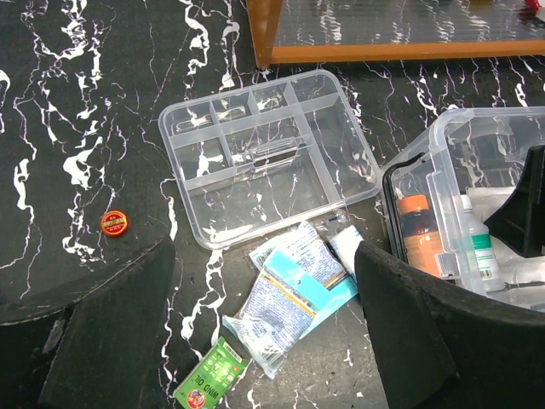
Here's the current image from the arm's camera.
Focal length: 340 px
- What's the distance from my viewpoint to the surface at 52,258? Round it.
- roughly 31 centimetres
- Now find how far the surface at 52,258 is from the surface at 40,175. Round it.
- roughly 9 centimetres
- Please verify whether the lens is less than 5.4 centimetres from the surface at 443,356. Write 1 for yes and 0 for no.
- 0
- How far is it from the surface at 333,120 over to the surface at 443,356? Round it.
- roughly 34 centimetres
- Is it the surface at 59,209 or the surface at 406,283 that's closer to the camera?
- the surface at 406,283
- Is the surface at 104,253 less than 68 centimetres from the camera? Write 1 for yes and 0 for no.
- 1
